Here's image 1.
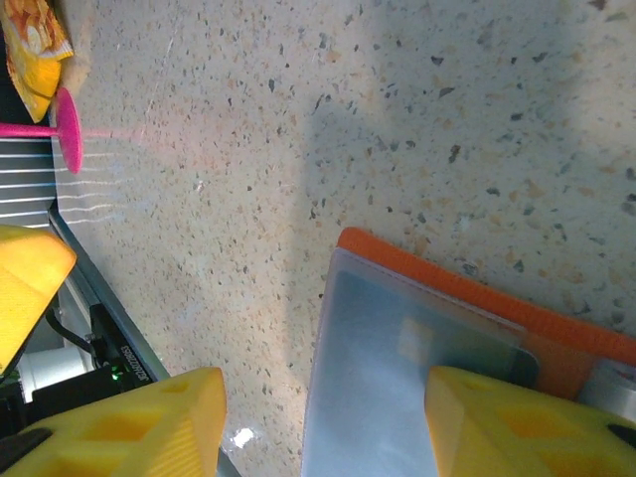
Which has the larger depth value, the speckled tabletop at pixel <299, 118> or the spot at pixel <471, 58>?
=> speckled tabletop at pixel <299, 118>
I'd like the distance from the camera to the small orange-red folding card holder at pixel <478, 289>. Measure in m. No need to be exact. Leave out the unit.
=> 0.09
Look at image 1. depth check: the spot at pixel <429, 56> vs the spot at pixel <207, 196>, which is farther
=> spot at pixel <207, 196>
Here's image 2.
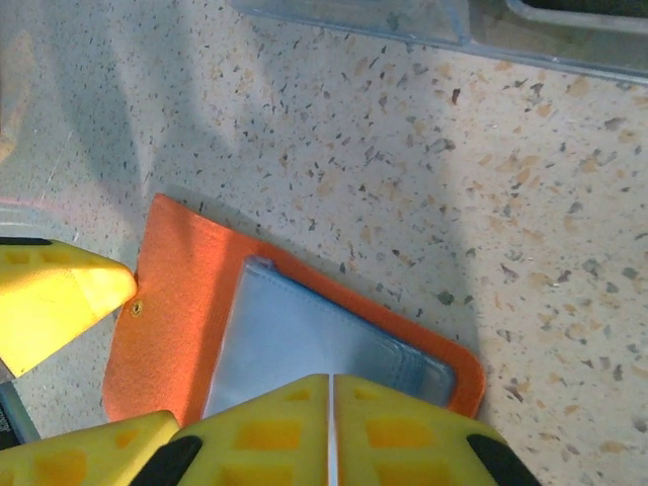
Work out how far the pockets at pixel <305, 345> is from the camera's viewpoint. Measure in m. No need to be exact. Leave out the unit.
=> 0.11
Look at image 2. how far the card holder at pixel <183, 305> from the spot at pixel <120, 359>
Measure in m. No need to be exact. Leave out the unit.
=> 0.05
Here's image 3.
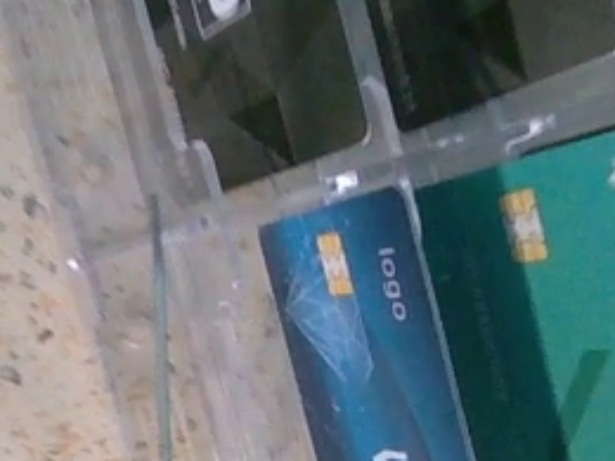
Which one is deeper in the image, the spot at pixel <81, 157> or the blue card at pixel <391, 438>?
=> spot at pixel <81, 157>
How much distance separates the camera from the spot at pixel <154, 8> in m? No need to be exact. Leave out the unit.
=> 0.18
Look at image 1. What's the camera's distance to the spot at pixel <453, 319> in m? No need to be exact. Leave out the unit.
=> 0.09
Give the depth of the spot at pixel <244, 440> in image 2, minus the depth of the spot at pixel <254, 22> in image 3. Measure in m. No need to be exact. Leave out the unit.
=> -0.09
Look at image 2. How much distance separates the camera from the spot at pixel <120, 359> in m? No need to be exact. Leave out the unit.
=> 0.18
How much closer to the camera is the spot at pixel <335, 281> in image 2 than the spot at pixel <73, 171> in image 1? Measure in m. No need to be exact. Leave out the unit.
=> 0.24
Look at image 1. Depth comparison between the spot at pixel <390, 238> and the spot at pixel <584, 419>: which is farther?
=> spot at pixel <390, 238>
